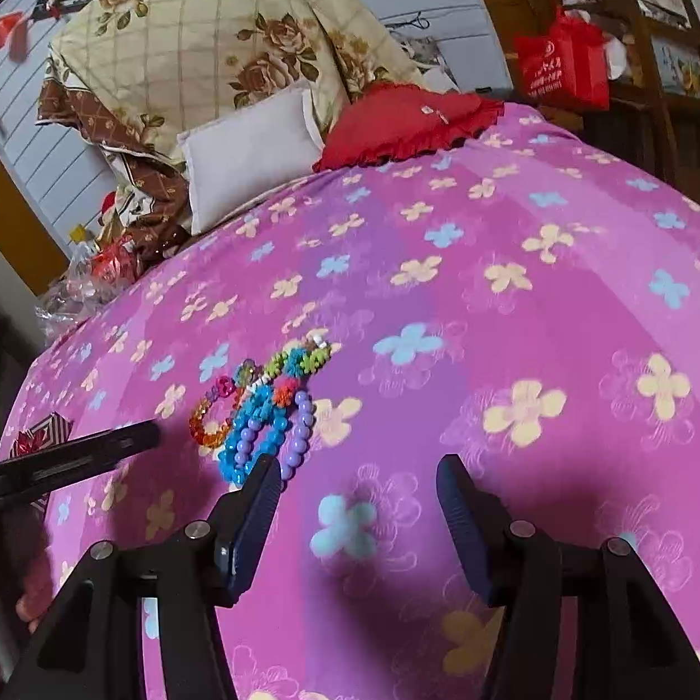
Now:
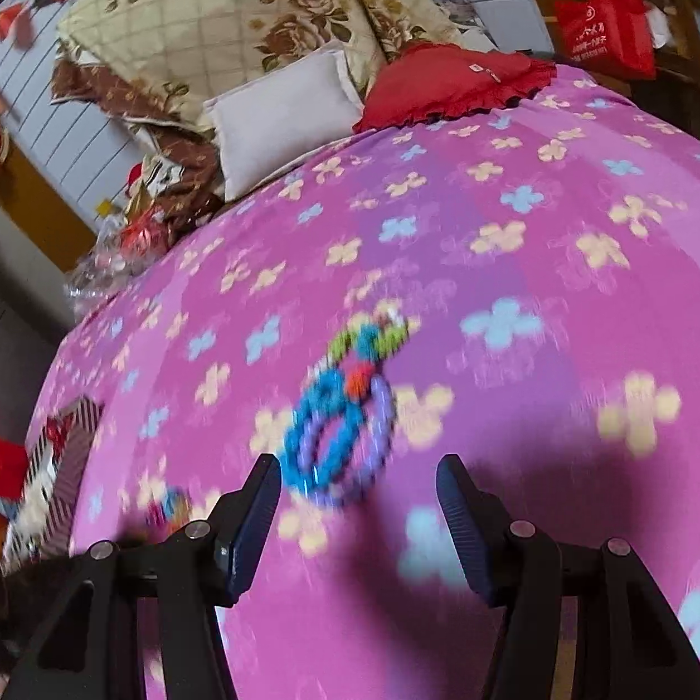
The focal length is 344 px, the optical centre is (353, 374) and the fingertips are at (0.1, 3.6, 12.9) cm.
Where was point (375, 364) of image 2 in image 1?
[300, 380]
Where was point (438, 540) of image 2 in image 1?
[346, 525]
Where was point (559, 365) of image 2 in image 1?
[453, 376]
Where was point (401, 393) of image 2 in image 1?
[320, 404]
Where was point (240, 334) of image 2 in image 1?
[195, 358]
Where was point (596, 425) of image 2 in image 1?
[482, 423]
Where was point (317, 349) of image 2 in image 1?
[257, 369]
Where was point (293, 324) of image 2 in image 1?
[239, 349]
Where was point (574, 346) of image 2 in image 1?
[469, 359]
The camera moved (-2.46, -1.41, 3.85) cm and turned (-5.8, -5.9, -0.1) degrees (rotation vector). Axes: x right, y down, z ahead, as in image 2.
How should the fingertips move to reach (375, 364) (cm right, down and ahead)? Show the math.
Same point in image 1: (300, 380)
Lens distortion: small
Without the rotation = (300, 380) rotated by (5.8, 5.9, 0.1) degrees = (336, 345)
Disparity in x = 336 - 375 = -39 px
Pixels from centre = 336 - 353 = -17 px
Depth = (focal length * move right - pixels from centre * move ahead) / disparity = (344 * (-2.46) - (-17) * 3.85) / (-39) = (-846.24 - (-65.45)) / (-39) = -780.79 / (-39) = 20.0 cm
Right of the camera = (x - centre x) * depth / focal length = (375 - 353) * 20.0 / 344 = 1.3 cm
Down from the camera = (y - centre y) * depth / focal length = (364 - 374) * 20.0 / 344 = -0.6 cm
Offset = (right, down, depth) - fingertips = (1.3, -0.6, 20.0) - (0.1, 3.6, 12.9) = (1.2, -4.2, 7.1) cm
Between the fingers? no
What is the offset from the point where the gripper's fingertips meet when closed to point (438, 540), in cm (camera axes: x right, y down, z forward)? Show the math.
Same point in image 1: (346, 525)
Lens distortion: too large to triangulate
Estimated depth ≈ 13.5 cm
Right of the camera ≈ 3.7 cm
Down from the camera ≈ 7.3 cm
Offset = (right, down, depth) - fingertips = (3.7, 7.3, 13.5) - (0.1, 3.6, 12.9) = (3.6, 3.7, 0.6) cm
Between the fingers? no
